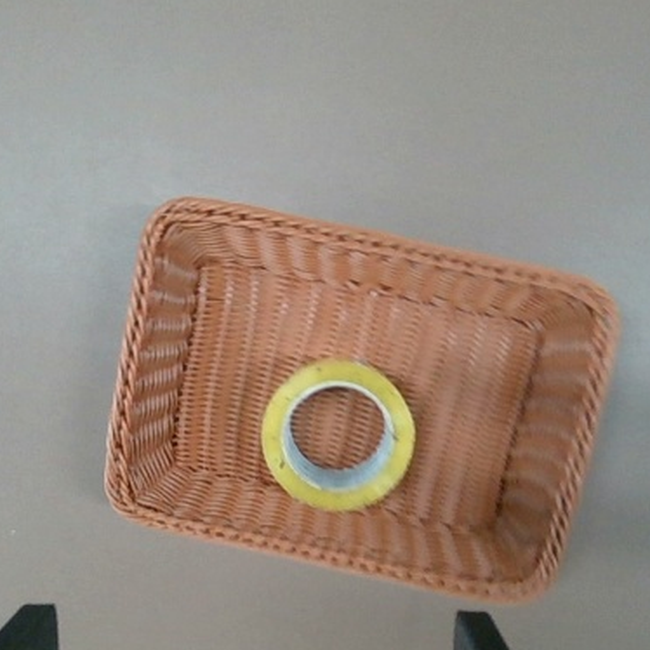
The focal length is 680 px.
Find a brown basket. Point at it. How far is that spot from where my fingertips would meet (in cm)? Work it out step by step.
Where the fingertips would meet: pixel (256, 647), depth ≈ 16.4 cm
Brown basket: pixel (496, 350), depth ≈ 53.2 cm
Ahead = object depth - fingertip depth = 53.2 - 16.4 = 36.8 cm
Right of the fingertips ≈ 16.6 cm
Down from the fingertips ≈ -9.6 cm
Straight-line distance = √(ahead² + right² + down²) = √(36.8² + 16.6² + (-9.6)²) = 41.5 cm
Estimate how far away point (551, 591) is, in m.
0.560
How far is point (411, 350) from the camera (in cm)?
53.6
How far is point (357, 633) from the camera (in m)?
0.575
